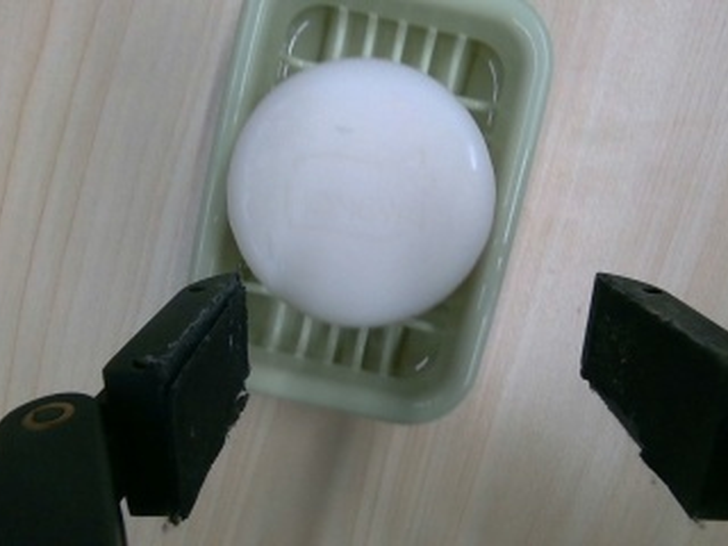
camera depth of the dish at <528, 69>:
0.13 m
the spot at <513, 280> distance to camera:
0.17 m
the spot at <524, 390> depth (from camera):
0.17 m
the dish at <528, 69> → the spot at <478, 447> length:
0.12 m
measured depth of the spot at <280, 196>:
0.12 m
